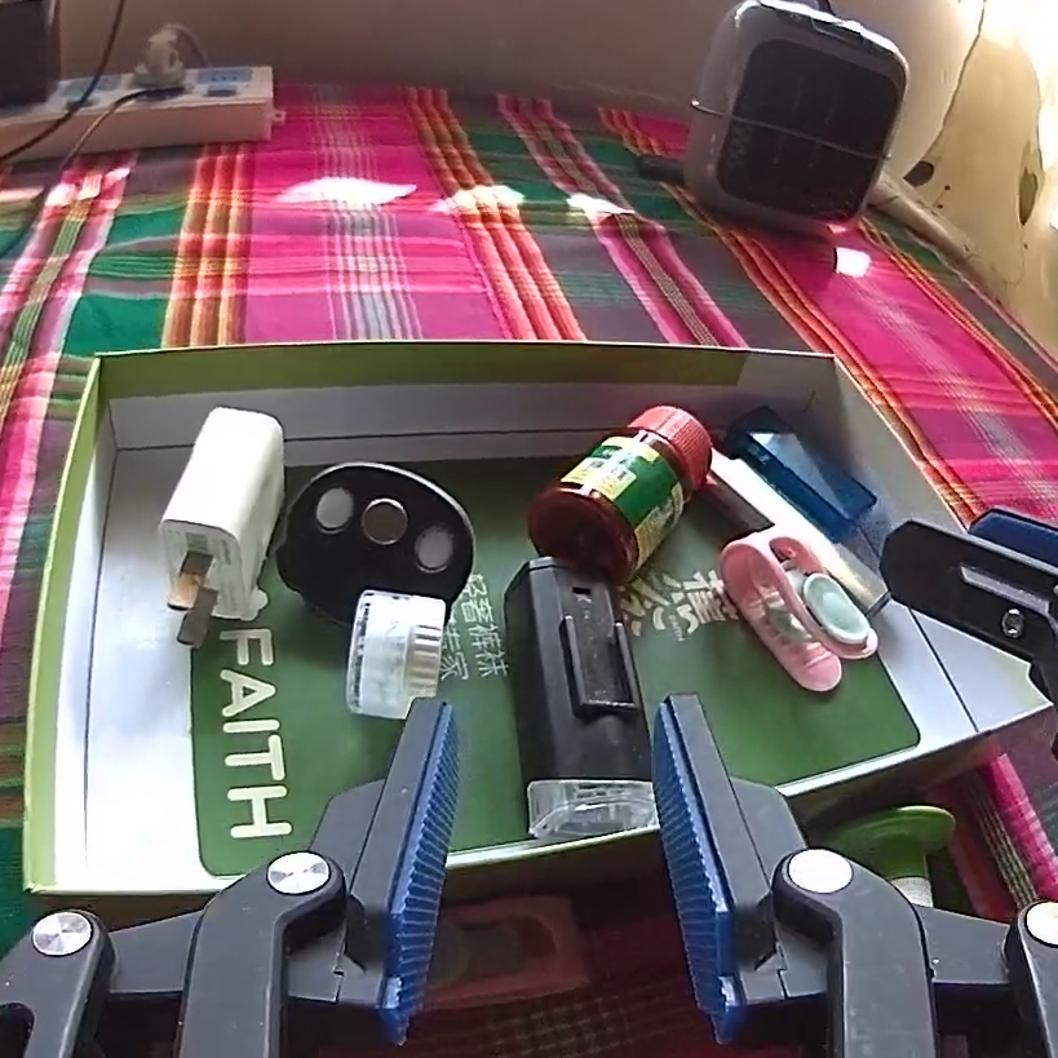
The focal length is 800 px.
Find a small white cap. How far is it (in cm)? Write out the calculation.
Location: (395, 653)
Opposite edges: (387, 719), (402, 596)
Apparent span = √((402 − 387)² + (719 − 596)²) = 124 px
Physical span ≈ 2.6 cm
Distance from the camera = focal length × physical span / apparent span = 800 × 2.6 / 124 = 16.8 cm
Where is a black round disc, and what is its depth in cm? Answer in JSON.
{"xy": [375, 534], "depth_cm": 18.2}
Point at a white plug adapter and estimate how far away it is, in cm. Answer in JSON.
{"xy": [221, 509], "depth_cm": 16.4}
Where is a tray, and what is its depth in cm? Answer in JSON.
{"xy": [420, 366], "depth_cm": 22.6}
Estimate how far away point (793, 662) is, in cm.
21.1
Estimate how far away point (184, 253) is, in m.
0.290
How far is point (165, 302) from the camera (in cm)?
26.8
